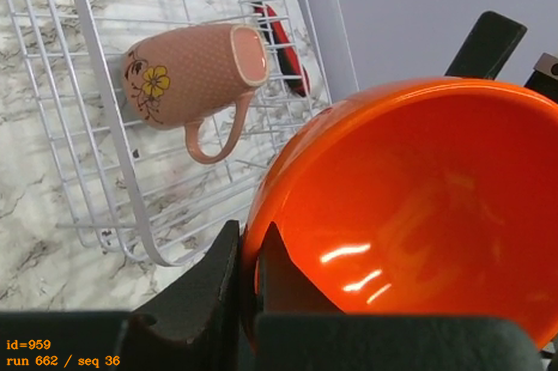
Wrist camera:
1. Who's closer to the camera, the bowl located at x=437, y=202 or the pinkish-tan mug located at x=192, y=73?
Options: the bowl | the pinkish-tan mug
the bowl
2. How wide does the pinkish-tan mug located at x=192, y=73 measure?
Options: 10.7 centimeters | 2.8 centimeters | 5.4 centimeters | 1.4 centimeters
10.7 centimeters
